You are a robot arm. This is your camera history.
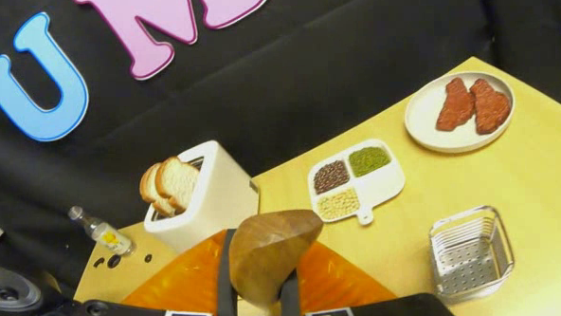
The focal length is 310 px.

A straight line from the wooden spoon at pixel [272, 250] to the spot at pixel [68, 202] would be 34.8 inches long.
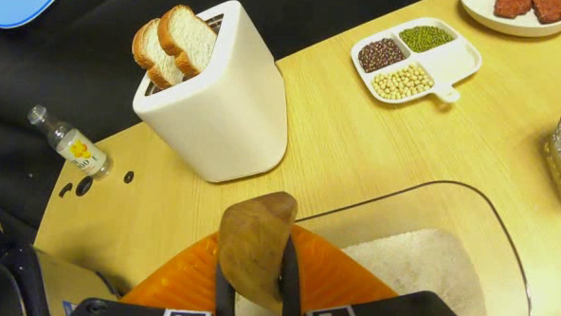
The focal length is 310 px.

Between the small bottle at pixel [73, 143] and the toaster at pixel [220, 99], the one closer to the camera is the toaster.
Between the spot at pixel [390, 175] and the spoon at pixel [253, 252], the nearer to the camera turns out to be the spoon at pixel [253, 252].
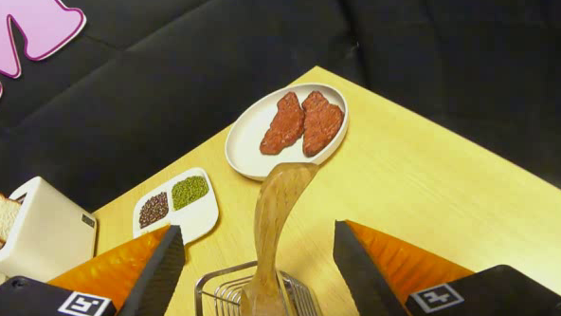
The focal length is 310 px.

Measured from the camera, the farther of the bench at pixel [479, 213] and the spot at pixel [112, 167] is the spot at pixel [112, 167].
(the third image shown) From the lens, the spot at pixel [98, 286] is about 3.4 inches away.
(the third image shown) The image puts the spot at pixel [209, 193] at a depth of 17.7 inches.
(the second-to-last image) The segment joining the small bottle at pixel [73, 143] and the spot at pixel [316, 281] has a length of 19.9 inches.
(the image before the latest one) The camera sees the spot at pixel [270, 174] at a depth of 14.5 inches.
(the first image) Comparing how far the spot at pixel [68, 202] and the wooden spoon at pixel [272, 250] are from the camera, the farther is the spot at pixel [68, 202].
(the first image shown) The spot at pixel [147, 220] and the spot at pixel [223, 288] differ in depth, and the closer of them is the spot at pixel [223, 288].
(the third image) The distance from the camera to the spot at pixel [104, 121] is 22.2 inches.
